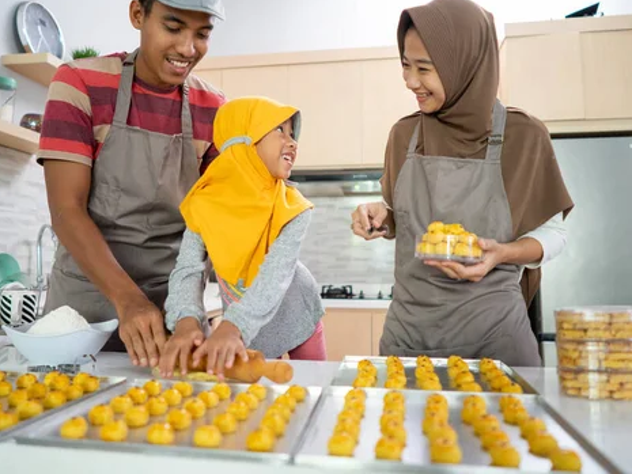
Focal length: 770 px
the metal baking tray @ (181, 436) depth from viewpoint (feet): 3.3
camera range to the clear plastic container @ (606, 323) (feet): 3.9
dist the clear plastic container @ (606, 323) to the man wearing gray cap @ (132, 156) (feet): 3.5
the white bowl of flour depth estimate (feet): 4.3
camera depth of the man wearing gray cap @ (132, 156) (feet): 5.8
